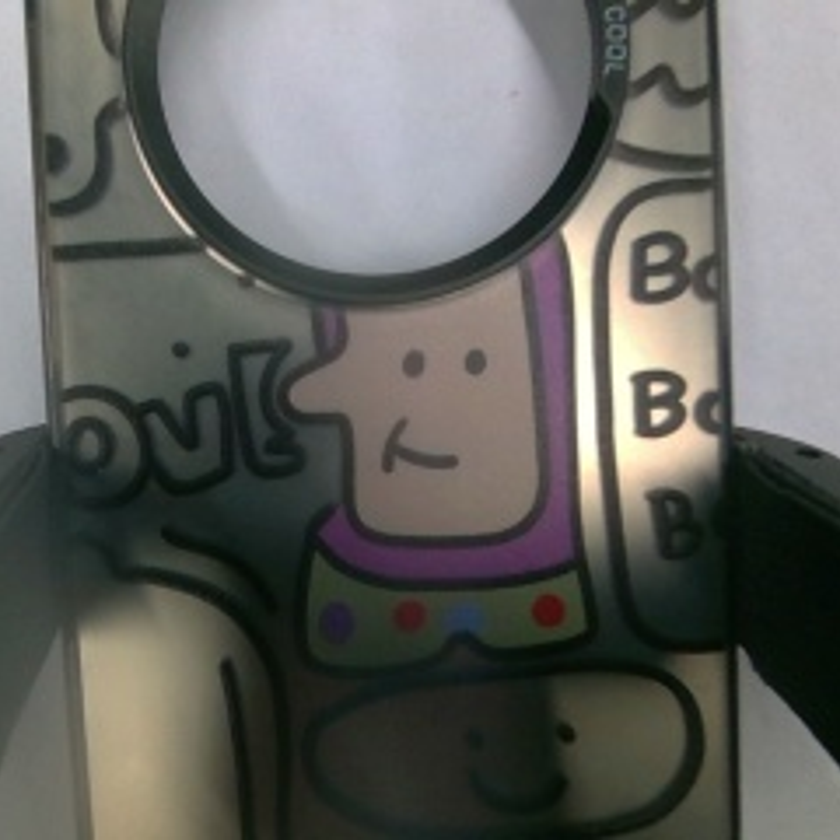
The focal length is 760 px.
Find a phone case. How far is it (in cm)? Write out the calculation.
Location: (390, 467)
Edges: (53, 428), (725, 411)
Span in pixels = sqrt((725 - 53)^2 + (428 - 411)^2) = 672 px
Real span: about 6.9 cm
Distance from the camera = focal length * real span / span in pixels = 760 * 6.9 / 672 = 7.8 cm
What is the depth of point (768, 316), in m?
0.094
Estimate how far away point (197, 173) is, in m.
0.092
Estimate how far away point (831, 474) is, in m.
0.074
